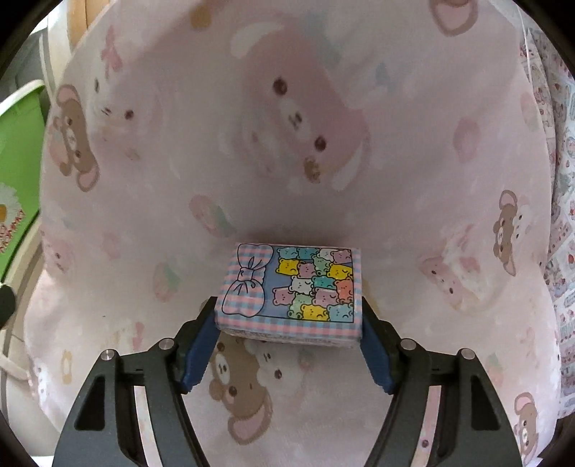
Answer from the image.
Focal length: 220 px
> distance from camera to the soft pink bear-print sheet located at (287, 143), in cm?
I'd say 8.9 cm.
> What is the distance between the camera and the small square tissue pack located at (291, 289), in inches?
4.2 in or so.
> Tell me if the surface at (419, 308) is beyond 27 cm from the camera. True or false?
False
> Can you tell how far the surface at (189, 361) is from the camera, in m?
Its depth is about 0.067 m.
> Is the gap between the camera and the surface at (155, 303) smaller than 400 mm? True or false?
True
